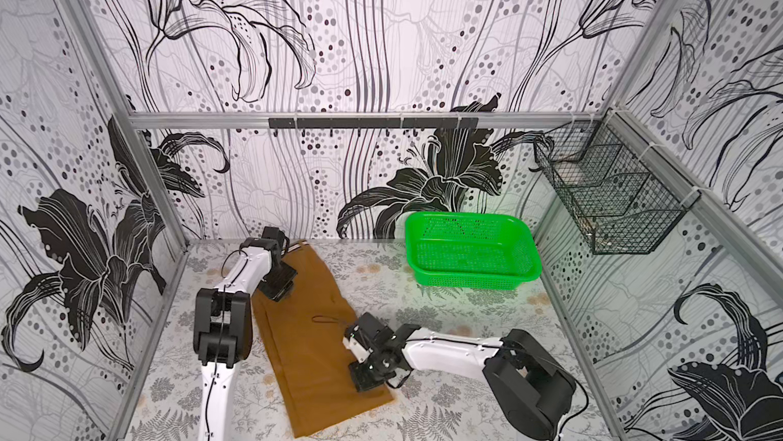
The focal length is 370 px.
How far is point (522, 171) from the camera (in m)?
1.08
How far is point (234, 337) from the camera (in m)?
0.66
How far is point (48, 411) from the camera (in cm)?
72.2
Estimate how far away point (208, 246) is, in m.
1.23
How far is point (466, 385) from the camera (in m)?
0.92
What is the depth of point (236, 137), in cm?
99.2
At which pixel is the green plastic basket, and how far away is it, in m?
(447, 250), 1.211 m
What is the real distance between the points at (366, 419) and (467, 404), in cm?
24.4
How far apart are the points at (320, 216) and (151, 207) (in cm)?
50.1
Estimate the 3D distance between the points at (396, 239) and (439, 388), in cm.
54.1
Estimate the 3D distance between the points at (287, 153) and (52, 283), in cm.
62.3
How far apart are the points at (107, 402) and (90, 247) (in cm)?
37.7
